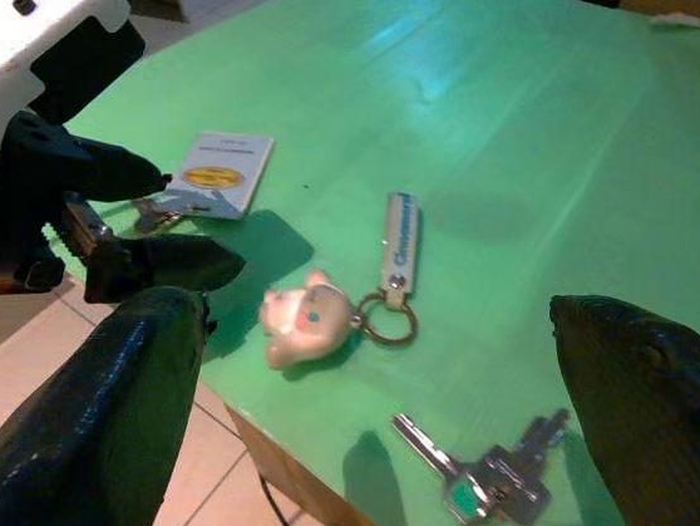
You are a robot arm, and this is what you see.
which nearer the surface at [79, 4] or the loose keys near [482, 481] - the surface at [79, 4]
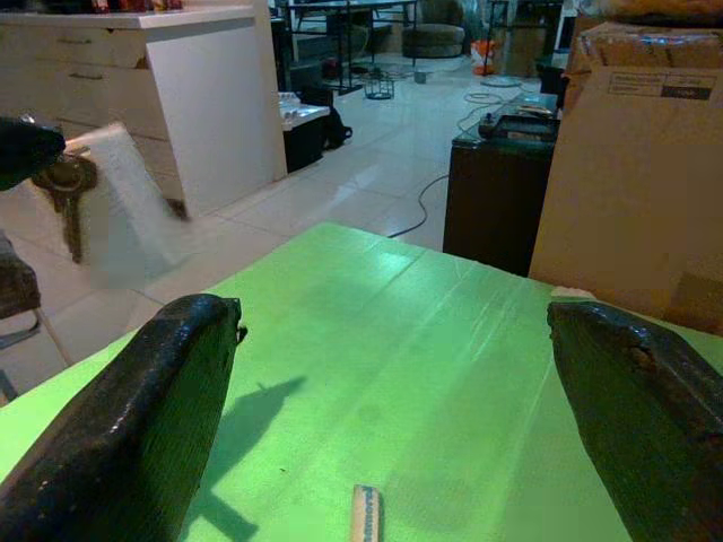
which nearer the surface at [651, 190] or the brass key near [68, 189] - the brass key near [68, 189]
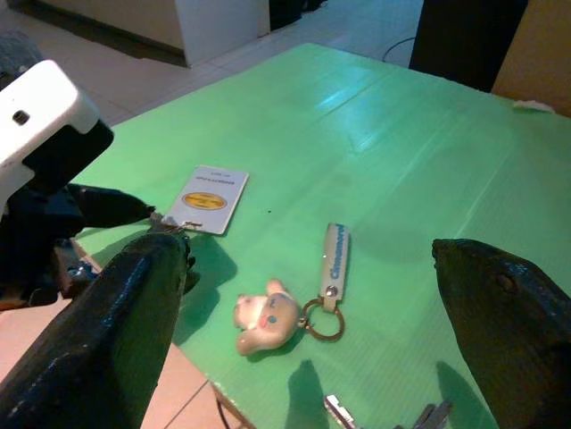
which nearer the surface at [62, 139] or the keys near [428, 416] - the surface at [62, 139]
